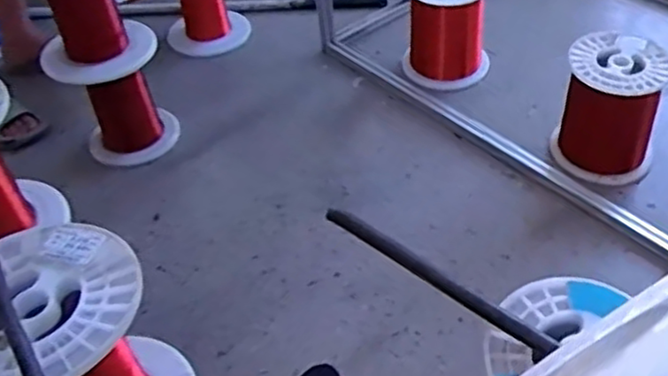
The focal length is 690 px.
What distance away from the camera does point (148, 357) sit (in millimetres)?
866

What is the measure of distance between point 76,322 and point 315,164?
2.786ft

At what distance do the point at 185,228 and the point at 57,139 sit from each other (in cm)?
41.6

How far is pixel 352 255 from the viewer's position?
131.0cm

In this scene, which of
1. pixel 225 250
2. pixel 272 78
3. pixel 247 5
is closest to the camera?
pixel 225 250

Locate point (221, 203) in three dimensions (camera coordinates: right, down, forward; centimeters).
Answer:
(-22.5, 2.9, 143.3)

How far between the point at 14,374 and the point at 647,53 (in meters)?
1.15

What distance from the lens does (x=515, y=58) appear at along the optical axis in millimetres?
1683

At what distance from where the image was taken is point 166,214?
141.2 centimetres

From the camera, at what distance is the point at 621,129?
1.28 meters

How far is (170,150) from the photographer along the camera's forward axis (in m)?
1.53

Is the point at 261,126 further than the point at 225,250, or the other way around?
the point at 261,126

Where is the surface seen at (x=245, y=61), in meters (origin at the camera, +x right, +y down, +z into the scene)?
(-0.222, -0.322, 1.763)

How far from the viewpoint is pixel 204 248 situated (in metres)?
1.34

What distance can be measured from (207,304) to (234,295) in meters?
0.05

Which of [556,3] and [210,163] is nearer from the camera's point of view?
[210,163]

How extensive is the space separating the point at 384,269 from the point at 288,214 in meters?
0.22

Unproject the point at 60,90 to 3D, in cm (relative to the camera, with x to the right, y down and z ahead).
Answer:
(-61.8, -22.4, 163.2)

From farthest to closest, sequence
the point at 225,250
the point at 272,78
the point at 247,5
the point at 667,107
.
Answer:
the point at 247,5 > the point at 272,78 > the point at 667,107 > the point at 225,250

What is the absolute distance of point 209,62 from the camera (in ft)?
5.84

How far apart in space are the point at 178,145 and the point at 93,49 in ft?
0.86

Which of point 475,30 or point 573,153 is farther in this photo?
point 475,30

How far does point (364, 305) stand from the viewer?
3.882 feet
